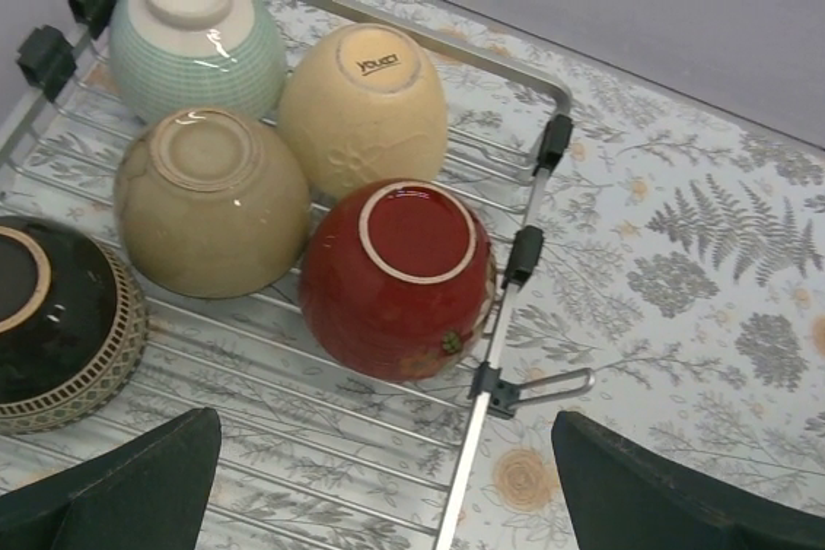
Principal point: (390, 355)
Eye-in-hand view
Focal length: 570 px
> In the camera's frame, with x right, y down, z forward, what is the (x, y, z) position of the painted flower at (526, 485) in cm?
8.6, 8.2, 36.1
